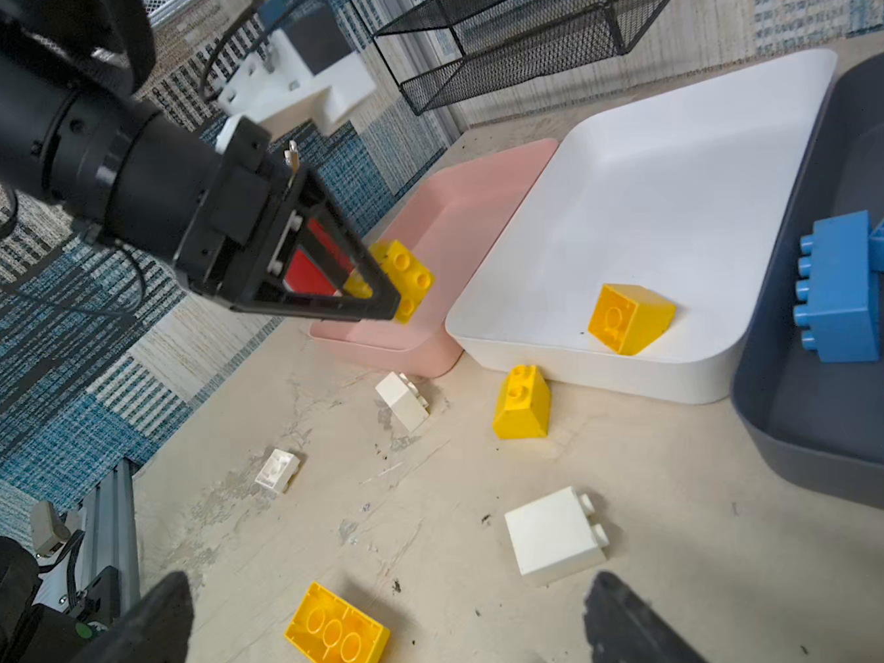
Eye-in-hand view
Which side of the white lego at <558, 541>, left or right in the image, would need padding to protect it from a sideways knock against the yellow lego at <339, 637>? Answer: Left.
Shifting the gripper to the camera's left: is that moving closer to the white lego at <558, 541>? Answer: No.
